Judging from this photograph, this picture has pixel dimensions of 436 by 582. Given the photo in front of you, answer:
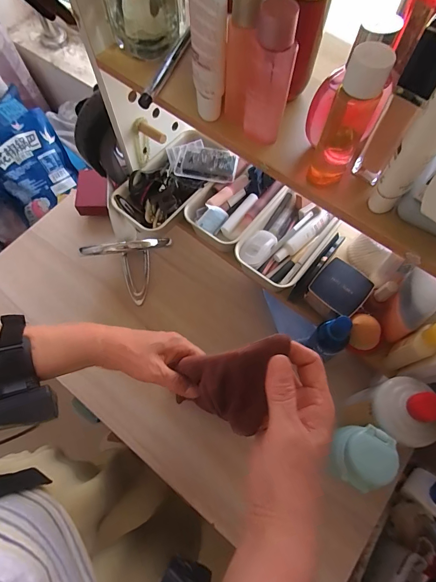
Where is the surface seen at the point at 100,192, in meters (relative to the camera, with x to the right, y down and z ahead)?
(-0.219, -0.183, 0.630)

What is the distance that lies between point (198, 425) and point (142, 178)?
39.4cm

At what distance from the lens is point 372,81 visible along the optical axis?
21.3 centimetres

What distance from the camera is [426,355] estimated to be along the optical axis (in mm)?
396

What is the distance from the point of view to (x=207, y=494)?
484 millimetres

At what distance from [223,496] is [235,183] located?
464mm

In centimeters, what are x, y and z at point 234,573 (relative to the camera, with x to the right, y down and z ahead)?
(1.1, 19.0, 22.7)

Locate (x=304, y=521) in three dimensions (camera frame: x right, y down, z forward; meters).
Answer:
(0.056, 0.149, 0.219)

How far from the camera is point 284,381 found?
0.811ft

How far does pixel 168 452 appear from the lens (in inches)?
20.19

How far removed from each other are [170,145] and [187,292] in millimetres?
255

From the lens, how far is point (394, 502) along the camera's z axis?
1.647 ft

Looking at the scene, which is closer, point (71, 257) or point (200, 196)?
point (200, 196)

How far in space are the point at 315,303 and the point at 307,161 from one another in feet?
0.747

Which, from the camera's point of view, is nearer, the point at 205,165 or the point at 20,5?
the point at 205,165

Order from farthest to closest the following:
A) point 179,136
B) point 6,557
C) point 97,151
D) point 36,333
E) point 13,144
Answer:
point 13,144
point 179,136
point 97,151
point 36,333
point 6,557

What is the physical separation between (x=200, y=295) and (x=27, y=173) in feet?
1.482

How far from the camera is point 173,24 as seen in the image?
36.6 cm

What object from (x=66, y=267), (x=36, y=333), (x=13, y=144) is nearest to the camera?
(x=36, y=333)

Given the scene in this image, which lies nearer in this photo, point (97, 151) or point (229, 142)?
point (229, 142)

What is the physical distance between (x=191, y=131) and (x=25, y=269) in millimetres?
392

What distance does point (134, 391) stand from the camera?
0.530 metres

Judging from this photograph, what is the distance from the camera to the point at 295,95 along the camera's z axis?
33.8 centimetres
